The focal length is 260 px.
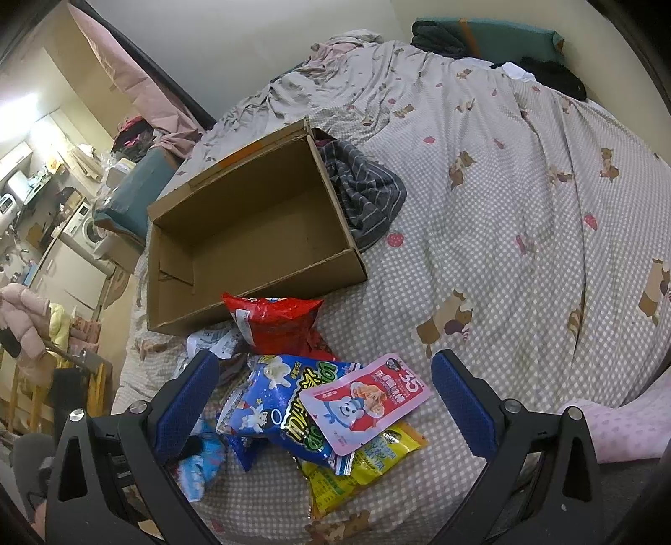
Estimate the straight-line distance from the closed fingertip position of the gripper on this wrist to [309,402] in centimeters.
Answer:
7.2

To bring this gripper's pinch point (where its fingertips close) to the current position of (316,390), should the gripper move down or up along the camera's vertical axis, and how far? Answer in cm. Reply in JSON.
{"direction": "down", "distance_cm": 5.0}

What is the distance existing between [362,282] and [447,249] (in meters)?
0.107

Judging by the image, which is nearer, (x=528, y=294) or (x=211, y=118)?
(x=528, y=294)

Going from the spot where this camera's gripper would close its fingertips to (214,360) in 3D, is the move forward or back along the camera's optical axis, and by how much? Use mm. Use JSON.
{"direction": "back", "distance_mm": 24}

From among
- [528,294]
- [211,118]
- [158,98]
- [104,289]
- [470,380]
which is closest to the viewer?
[470,380]

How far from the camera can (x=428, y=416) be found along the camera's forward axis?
19.0cm

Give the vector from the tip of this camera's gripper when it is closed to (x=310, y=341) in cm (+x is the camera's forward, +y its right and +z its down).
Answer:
(10.7, -1.4, 2.2)

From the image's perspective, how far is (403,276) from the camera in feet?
0.896

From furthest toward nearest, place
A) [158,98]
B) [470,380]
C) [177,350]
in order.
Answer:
[158,98] > [177,350] > [470,380]

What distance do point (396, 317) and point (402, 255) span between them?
7.9 cm

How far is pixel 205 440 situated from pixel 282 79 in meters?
1.421

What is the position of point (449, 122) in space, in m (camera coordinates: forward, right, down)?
(0.374, 0.232, -0.291)

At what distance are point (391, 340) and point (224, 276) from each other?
0.272 meters

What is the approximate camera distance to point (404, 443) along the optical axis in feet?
0.522

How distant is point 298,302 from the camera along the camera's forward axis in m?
0.223

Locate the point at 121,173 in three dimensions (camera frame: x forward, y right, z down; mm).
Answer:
(652, -727, -375)

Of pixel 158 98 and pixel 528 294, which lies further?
pixel 158 98

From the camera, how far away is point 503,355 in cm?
18.7

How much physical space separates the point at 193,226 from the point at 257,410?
33.1 centimetres

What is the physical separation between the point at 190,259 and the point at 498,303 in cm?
46.1

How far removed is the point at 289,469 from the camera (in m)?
0.205

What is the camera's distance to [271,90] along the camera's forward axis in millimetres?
1071

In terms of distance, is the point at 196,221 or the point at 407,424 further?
the point at 196,221

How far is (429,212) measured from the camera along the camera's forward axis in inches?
11.69

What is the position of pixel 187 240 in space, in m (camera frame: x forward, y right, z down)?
(0.411, -0.244, -0.068)

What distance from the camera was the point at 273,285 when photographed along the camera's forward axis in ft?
0.806
